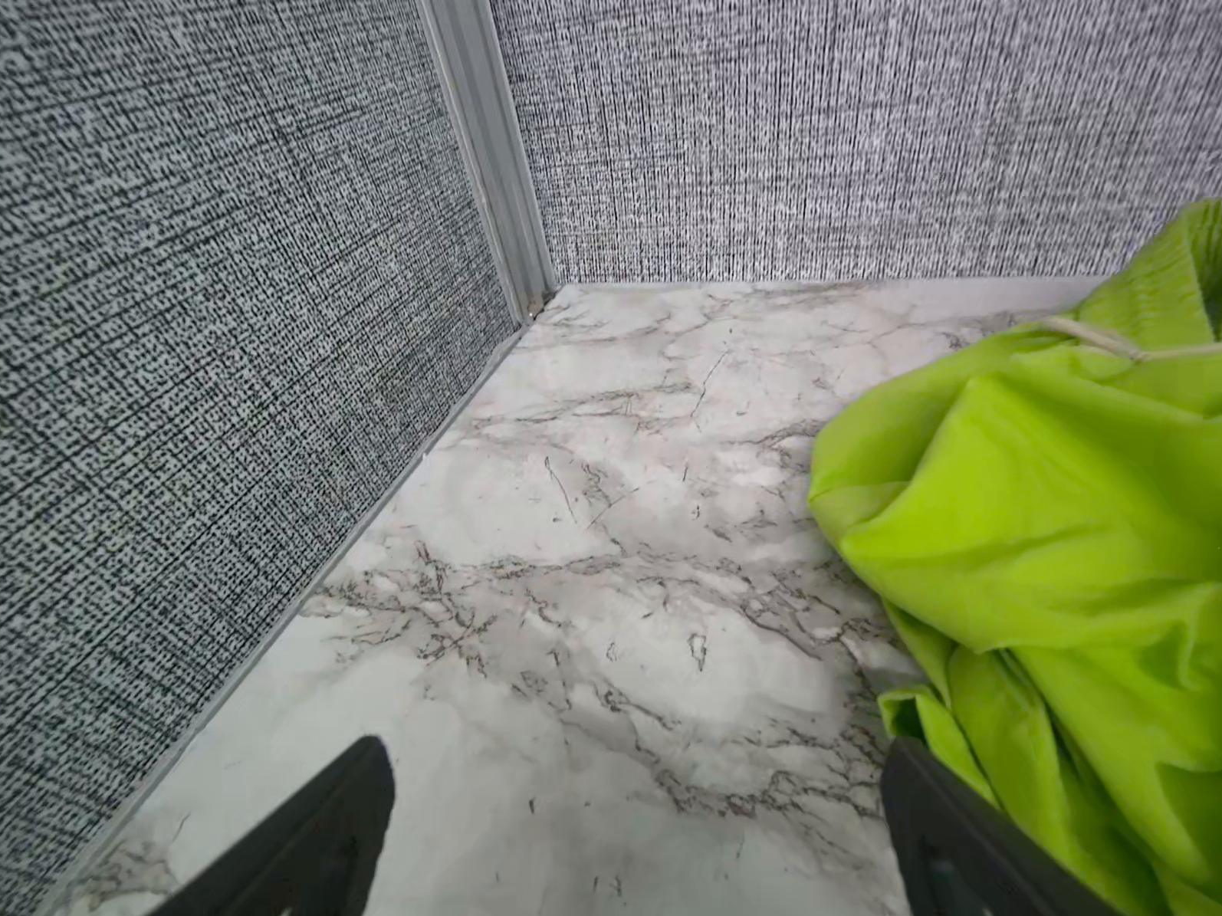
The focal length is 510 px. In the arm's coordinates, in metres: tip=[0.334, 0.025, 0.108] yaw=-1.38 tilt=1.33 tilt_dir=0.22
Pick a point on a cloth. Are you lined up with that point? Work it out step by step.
Cloth: pixel (1086, 509)
Going straight down, the gripper lands at: (674, 910)
Gap right in the image ≈ 0.150 m
Gap up in the image ≈ 0.082 m
Image right, in the arm's axes = (cos(yaw), sin(yaw)) = (cos(-1.38), sin(-1.38)) = (0.190, -0.982)
Image up, in the arm's axes = (-sin(yaw), cos(yaw)) = (0.982, 0.190)
Move = gap right × image right + gap up × image up = 0.150 × (0.190, -0.982) + 0.082 × (0.982, 0.190) = (0.109, -0.132) m
New position = tip + move = (0.334, 0.025) + (0.109, -0.132) = (0.443, -0.107) m
Length of the move = √(0.109² + (-0.132)²) = 0.171 m
Lined up (within 0.02 m)? 0.171 ≥ 0.02, so no
